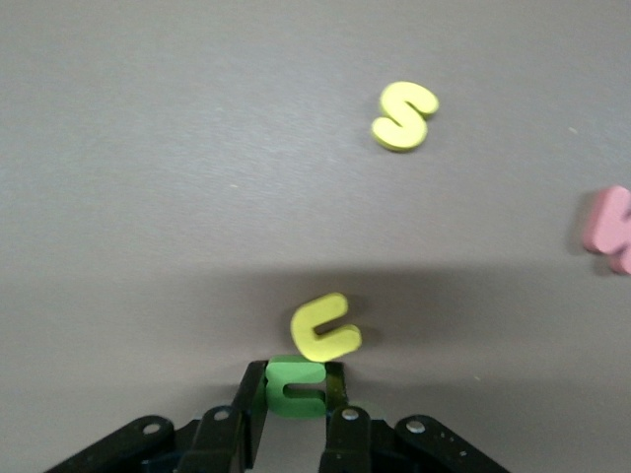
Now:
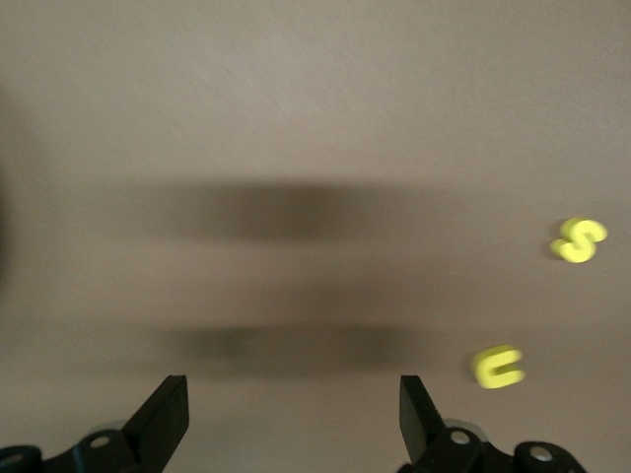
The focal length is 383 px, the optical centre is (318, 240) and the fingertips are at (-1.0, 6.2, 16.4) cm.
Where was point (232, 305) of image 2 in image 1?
out of view
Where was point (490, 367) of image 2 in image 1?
[308, 326]
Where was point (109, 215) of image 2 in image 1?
out of view
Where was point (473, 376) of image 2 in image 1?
[292, 341]
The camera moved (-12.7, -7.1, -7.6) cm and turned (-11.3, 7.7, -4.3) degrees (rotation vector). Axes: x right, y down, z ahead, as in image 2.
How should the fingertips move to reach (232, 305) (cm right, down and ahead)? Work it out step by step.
Same point in image 1: out of view, so can't triangulate
Depth ~ 20.9 cm
Right of the camera = (x - centre x) * depth / focal length = (232 - 318) * 20.9 / 383 = -4.7 cm
Down from the camera = (y - centre y) * depth / focal length = (305 - 240) * 20.9 / 383 = 3.5 cm
From the fingertips = (right, down, depth) - fingertips = (-4.7, 3.5, 20.9) - (-1.0, 6.2, 16.4) = (-3.7, -2.7, 4.5) cm
If I closed now, would that point be between the fingertips? no
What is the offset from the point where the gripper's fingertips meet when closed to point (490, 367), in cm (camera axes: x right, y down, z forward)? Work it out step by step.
Same point in image 1: (308, 326)
Lens distortion: small
Without the rotation = (308, 326) rotated by (11.3, -7.7, 4.3) degrees = (253, 247)
Parallax in x = 253 - 490 = -237 px
Pixels from centre = 253 - 318 = -65 px
Depth = (focal length * move right - pixels from centre * move ahead) / parallax = (383 * (-12.7) - (-65) * (-7.6)) / (-237) = (-4864.1 - 494) / (-237) = -5358.1 / (-237) = 22.6 cm
Right of the camera = (x - centre x) * depth / focal length = (490 - 318) * 22.6 / 383 = 10.1 cm
Down from the camera = (y - centre y) * depth / focal length = (367 - 240) * 22.6 / 383 = 7.5 cm
From the fingertips = (right, down, depth) - fingertips = (10.1, 7.5, 22.6) - (-1.0, 6.2, 16.4) = (11.1, 1.3, 6.2) cm
If I closed now, would that point be between the fingertips? no
